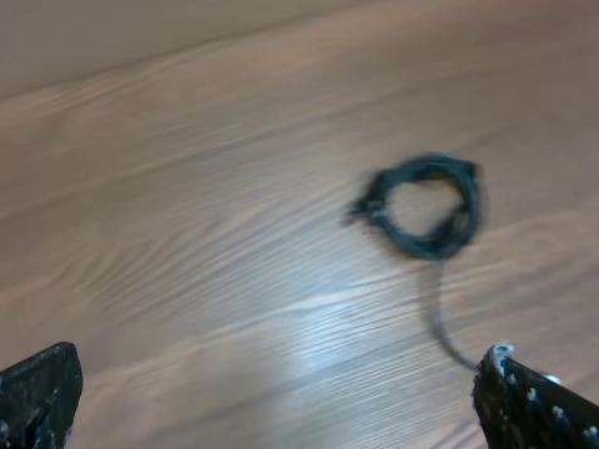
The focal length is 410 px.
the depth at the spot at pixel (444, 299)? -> 44.5 cm
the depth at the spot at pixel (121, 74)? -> 53.1 cm
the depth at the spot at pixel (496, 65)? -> 56.1 cm
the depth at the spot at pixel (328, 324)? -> 43.0 cm
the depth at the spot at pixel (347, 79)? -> 54.3 cm
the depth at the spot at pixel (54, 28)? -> 45.9 cm
